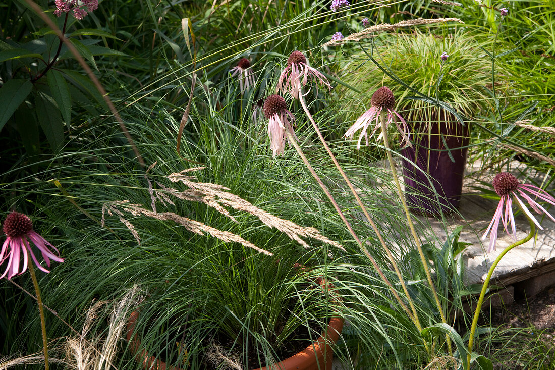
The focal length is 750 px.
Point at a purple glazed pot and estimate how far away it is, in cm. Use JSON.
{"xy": [436, 166], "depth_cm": 227.4}
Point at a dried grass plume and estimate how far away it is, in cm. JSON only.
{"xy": [387, 28], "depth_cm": 139.7}
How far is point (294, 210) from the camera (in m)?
1.55
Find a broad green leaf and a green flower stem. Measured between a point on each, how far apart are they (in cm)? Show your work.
Broad green leaf: pixel (50, 120), depth ≈ 165.3 cm
Green flower stem: pixel (411, 224), depth ≈ 132.6 cm
Difference across the image ≈ 77.0 cm
Depth difference = 165.3 - 132.6 = 32.7 cm
Straight-line distance = √(difference across the image² + depth difference²) = √(77.0² + 32.7²) = 83.7 cm
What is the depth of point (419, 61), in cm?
230.7
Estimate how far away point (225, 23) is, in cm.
272.6
